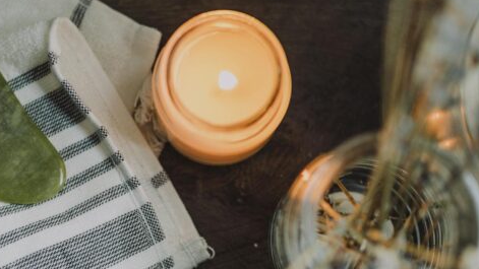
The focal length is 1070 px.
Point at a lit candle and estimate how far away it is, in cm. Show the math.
Location: (222, 86)
Opposite edges: (207, 163), (236, 11)
Size in pixels = √((236 − 207)² + (163 − 11)²) = 155 px
True size ≈ 7.1 cm
Distance from the camera = focal length × true size ÷ size in pixels = 1070 × 7.1 ÷ 155 = 49.0 cm
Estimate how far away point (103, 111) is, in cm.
51.7
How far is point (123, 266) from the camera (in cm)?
50.6
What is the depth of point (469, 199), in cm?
40.8
